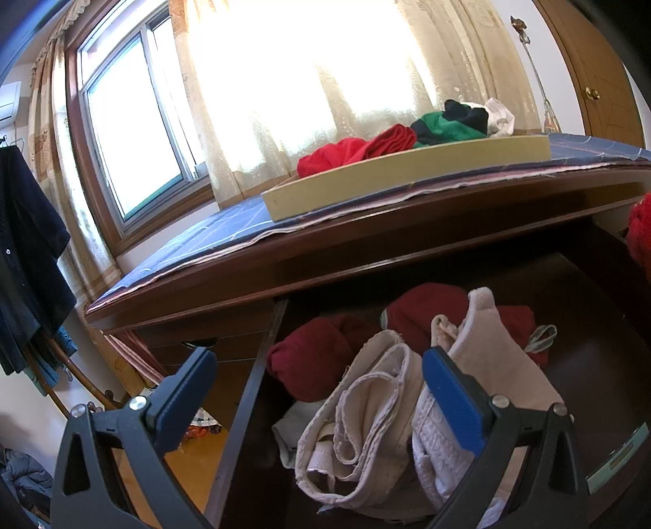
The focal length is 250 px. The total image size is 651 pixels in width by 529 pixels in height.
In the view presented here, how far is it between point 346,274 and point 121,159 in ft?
4.263

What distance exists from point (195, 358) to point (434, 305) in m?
0.187

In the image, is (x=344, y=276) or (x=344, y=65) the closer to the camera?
(x=344, y=276)

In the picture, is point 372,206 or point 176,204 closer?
point 372,206

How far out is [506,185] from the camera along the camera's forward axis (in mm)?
146

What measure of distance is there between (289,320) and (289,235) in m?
0.079

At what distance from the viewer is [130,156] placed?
818mm

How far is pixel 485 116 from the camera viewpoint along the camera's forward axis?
0.176 metres

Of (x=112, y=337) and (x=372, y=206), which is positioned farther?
(x=112, y=337)

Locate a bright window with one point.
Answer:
[130,134]

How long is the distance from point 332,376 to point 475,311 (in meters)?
0.097

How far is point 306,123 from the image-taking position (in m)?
0.616

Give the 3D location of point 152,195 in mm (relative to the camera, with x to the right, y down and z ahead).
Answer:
(-736, -367, 886)

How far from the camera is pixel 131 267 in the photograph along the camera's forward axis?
1.011m

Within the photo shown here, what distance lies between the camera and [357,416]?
0.114 metres

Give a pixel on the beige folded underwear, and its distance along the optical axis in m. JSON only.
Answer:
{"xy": [366, 415], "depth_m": 0.113}

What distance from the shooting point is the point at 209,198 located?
2.610 ft

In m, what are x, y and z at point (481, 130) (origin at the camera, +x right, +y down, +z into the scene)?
(0.159, -0.145, 0.173)

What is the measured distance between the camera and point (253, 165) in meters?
0.698
